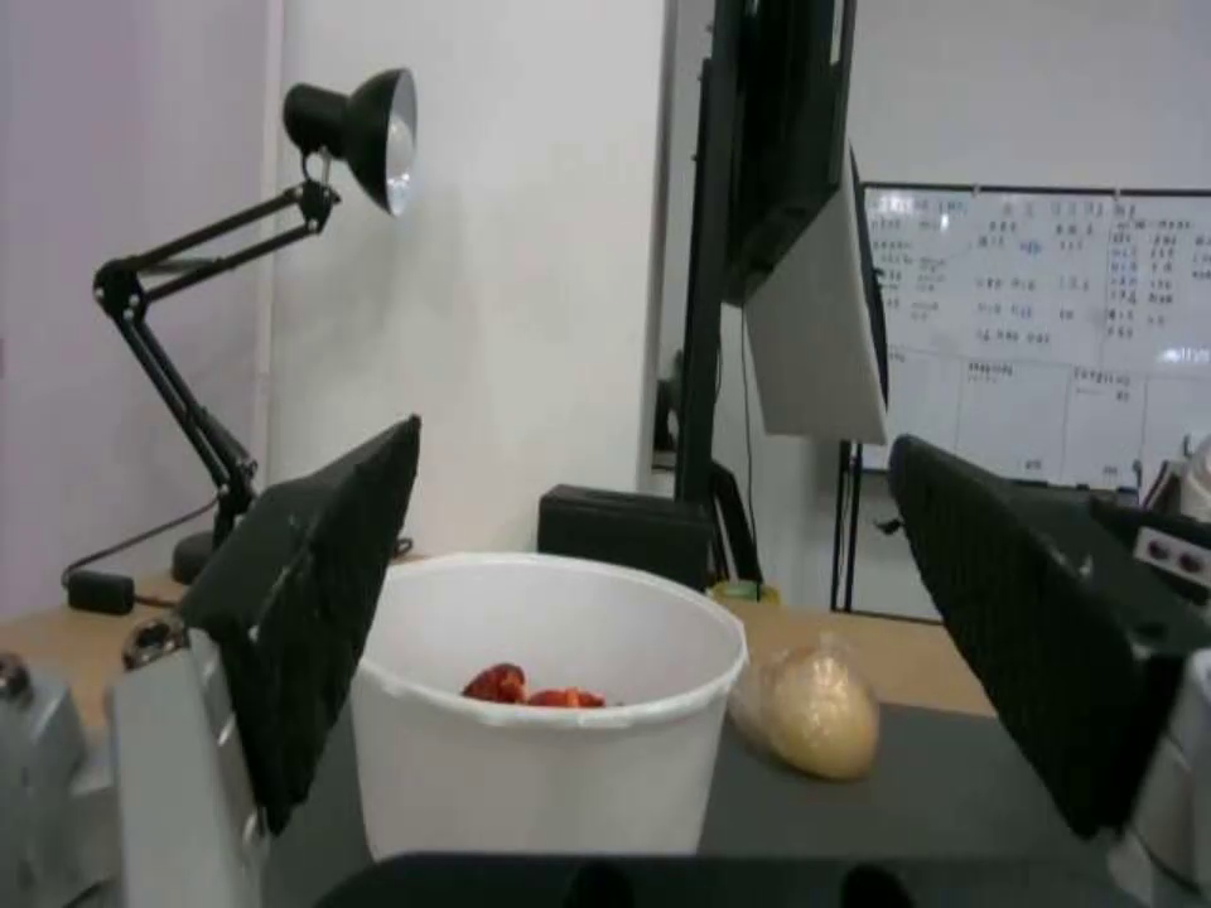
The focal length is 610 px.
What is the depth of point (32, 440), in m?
0.89
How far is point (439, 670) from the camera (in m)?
0.41
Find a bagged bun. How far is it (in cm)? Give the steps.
Location: (814, 708)
Edge pixels: (760, 747), (867, 683)
Size in the image = sqrt((867 - 760)^2 + (747 - 683)^2) = 125 px
Actual size ≈ 8.7 cm
Distance = focal length * actual size / size in the image = 610 * 8.7 / 125 = 42.5 cm
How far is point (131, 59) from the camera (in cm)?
85.2
